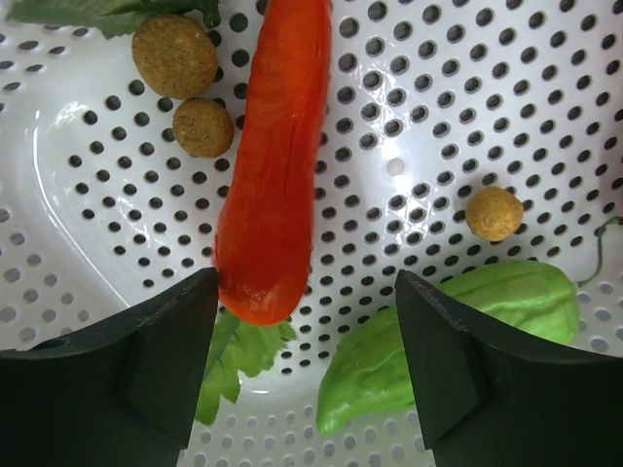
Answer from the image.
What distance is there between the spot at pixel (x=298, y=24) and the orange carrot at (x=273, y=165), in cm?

4.6cm

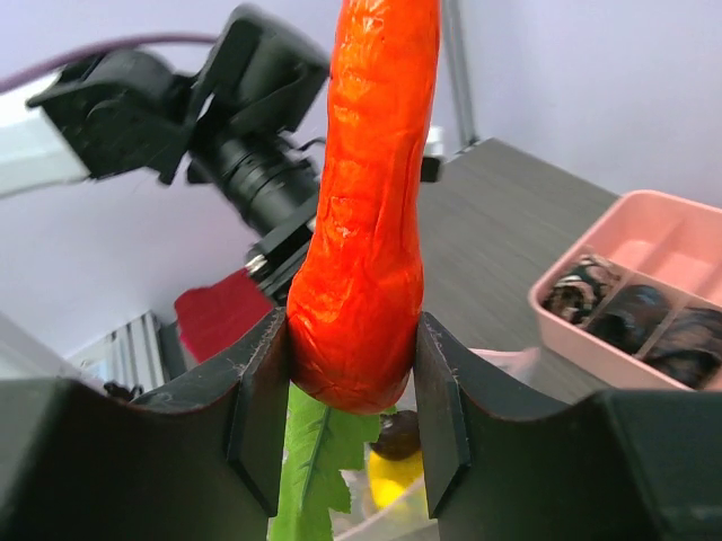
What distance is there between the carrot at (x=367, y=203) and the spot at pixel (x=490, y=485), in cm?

7.4cm

